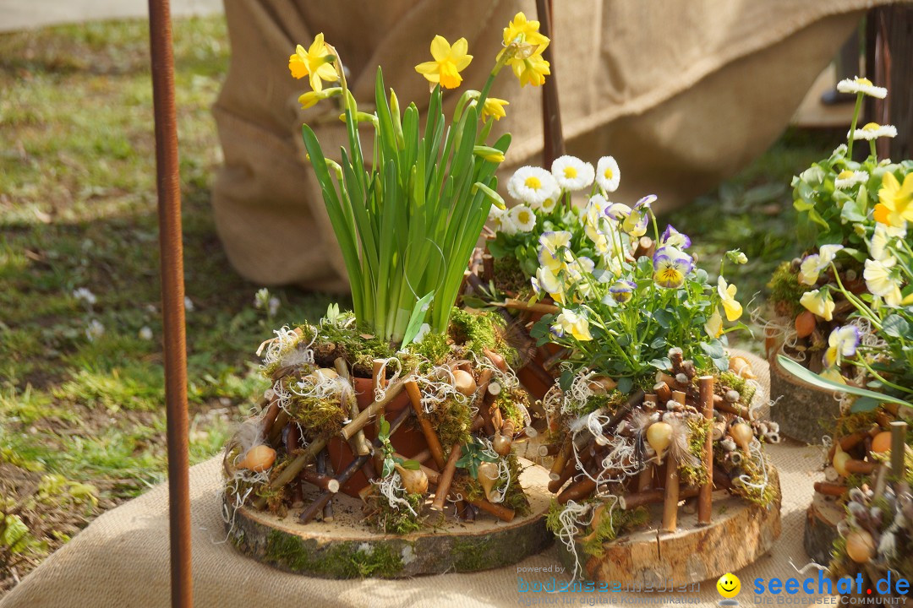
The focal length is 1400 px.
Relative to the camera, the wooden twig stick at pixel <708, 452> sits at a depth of 99.0 cm.
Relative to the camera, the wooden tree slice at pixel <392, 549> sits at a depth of 100.9 cm.
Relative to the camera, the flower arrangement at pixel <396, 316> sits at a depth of 106.6 cm.
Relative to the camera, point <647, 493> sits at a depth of 99.3 cm.
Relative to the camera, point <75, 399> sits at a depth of 158.8 cm.
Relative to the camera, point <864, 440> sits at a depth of 100.8 cm.
